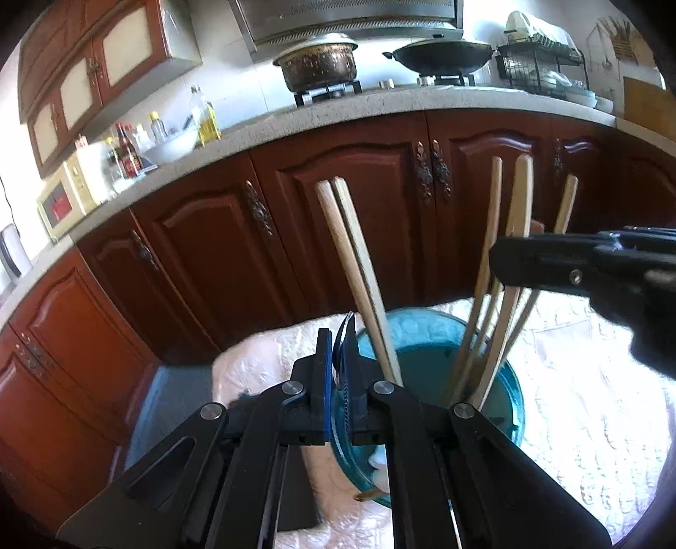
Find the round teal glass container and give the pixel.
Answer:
(513,406)

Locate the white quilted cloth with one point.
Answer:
(592, 380)

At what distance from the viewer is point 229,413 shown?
0.224 ft

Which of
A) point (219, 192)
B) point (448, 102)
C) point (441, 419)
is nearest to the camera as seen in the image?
point (441, 419)

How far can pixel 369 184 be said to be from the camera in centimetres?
57.2

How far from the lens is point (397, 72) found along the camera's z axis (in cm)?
81.2

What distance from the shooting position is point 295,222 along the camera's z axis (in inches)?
24.53

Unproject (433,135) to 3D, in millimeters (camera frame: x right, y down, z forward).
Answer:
(224, -317, 495)

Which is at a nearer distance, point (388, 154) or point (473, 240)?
point (388, 154)

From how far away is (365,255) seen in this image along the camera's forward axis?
144 mm

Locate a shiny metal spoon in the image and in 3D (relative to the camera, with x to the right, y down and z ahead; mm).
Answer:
(344, 338), at (5, 28, 116)

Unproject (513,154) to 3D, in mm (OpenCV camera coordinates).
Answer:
(462, -316, 501)

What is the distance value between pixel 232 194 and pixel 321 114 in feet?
0.92

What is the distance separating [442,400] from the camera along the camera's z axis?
16.4cm

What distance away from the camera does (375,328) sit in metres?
0.15

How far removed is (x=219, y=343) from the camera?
2.956ft

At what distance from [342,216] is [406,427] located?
0.357 feet

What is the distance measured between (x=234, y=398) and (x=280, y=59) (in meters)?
0.81

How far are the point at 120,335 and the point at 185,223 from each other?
633 mm

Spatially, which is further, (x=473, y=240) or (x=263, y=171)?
(x=473, y=240)
